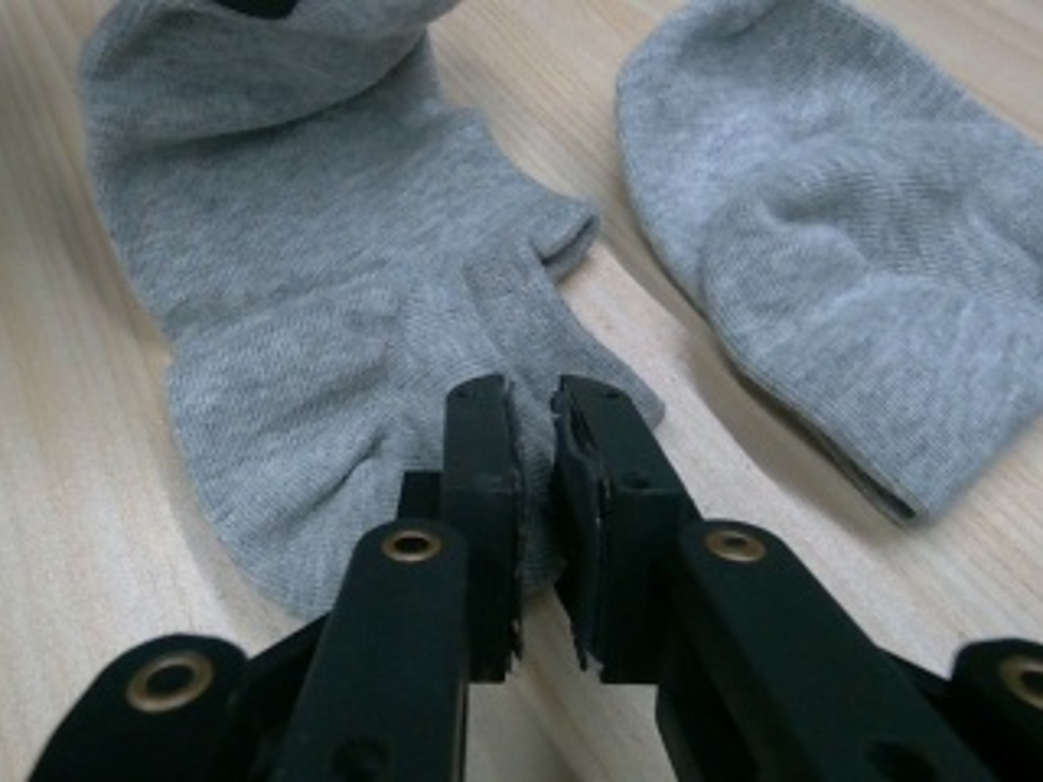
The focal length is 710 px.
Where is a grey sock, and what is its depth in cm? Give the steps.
Location: (340, 242)
Edge pixels: (173, 343), (584, 206)
Size in pixels = √((584 - 173)² + (343 - 206)²) = 433 px
True size ≈ 7.8 cm
Depth = focal length · true size / size in pixels = 710 · 7.8 / 433 = 12.8 cm
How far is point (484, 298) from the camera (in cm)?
11.2
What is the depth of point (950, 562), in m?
0.106
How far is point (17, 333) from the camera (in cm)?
13.8
